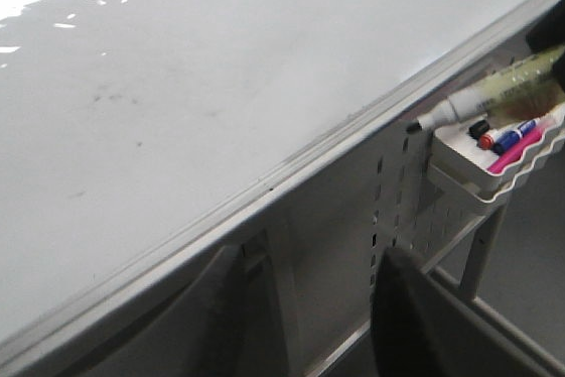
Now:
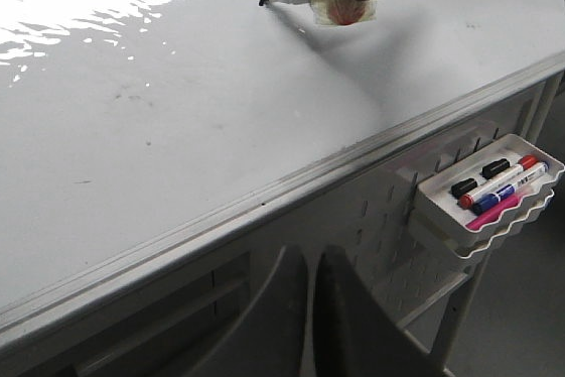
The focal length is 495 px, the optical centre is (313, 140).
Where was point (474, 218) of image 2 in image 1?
[496, 159]
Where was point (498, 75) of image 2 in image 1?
[510, 6]
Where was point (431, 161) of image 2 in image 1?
hidden
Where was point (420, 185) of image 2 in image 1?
[436, 132]
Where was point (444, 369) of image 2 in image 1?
[475, 298]
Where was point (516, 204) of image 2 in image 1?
[538, 138]
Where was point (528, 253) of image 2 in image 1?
[551, 171]
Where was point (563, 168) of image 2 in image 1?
out of view
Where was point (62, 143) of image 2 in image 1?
[46, 159]
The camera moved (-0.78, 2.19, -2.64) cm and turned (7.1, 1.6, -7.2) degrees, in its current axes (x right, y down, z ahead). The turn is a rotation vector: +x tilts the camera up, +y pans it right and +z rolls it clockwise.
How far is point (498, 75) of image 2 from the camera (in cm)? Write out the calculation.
Same point in image 1: (510, 6)
Lens distortion: small
Without the rotation = (510, 6) rotated by (-7.1, -1.6, 7.2) degrees = (501, 95)
Parallax in y = 95 - 75 = 20 px
Pixels from centre = 95 - 140 = -45 px
Depth = (focal length · move down - pixels from centre · move ahead) / parallax = (495 · 2.19 - (-45) · (-2.64)) / 20 = (1084.05 - 118.8) / 20 = 965.25 / 20 = 48.3 cm
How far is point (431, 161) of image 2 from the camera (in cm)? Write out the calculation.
Same point in image 1: hidden, so can't triangulate
Depth ≈ 57.2 cm
